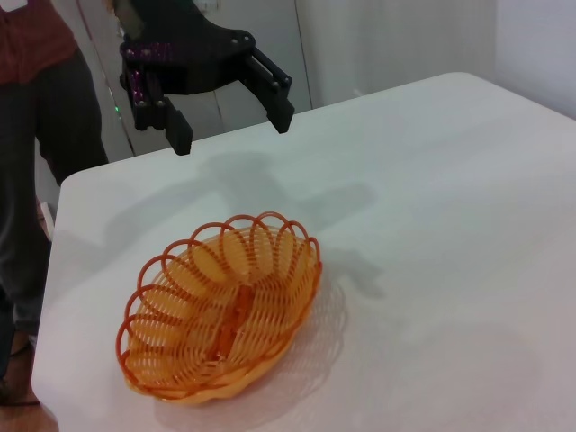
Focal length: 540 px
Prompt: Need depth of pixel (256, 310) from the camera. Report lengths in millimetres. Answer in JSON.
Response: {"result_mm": 424}

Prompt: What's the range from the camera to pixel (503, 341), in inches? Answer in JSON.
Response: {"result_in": 15.1}

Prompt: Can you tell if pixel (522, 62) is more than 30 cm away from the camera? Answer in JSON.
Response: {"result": true}

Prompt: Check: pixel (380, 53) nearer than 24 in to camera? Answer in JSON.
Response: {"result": false}

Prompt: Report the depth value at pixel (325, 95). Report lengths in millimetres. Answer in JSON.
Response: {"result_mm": 2049}

